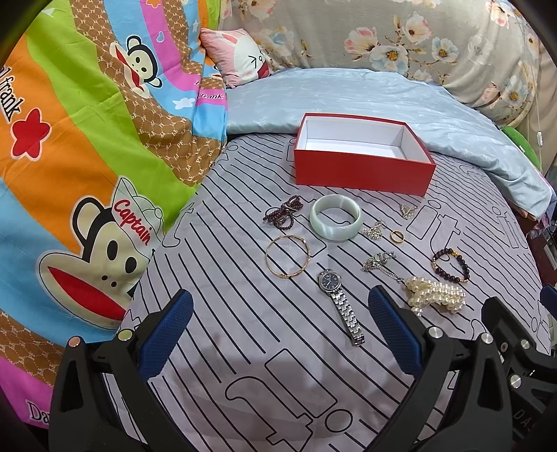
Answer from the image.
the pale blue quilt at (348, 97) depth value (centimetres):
58.5
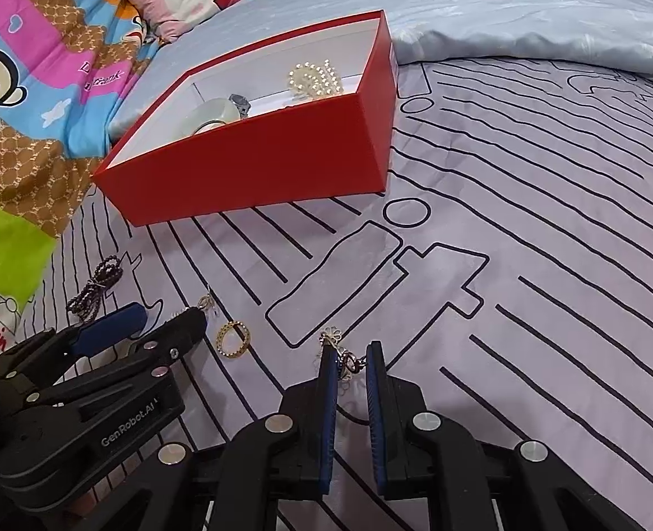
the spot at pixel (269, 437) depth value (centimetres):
7.4
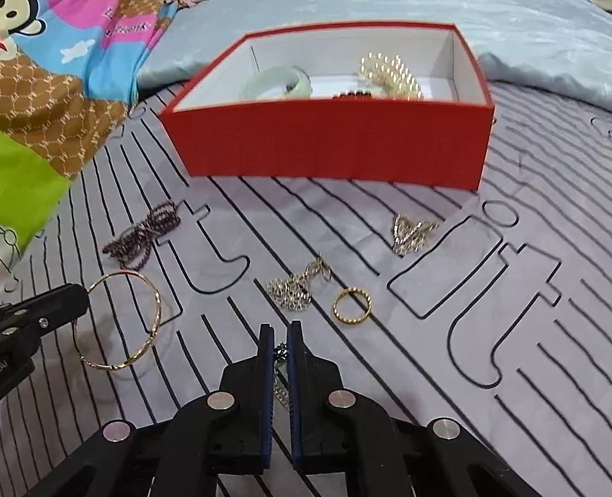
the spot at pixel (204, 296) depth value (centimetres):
19.5
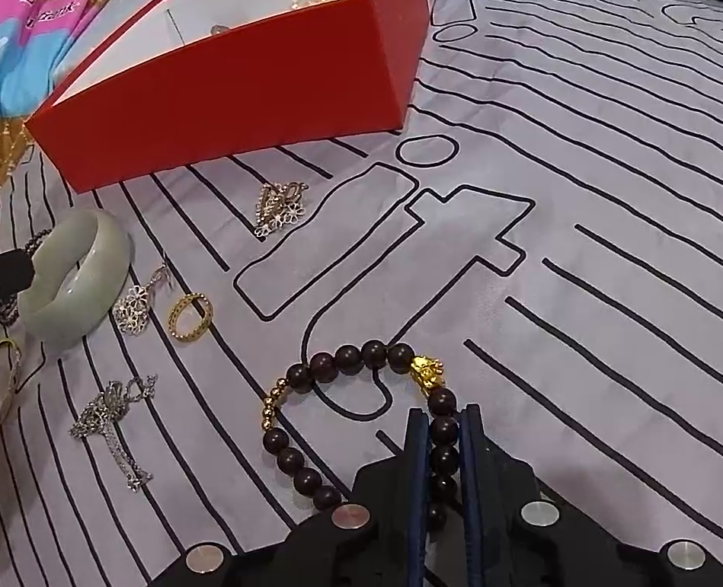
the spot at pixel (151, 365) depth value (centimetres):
17.1
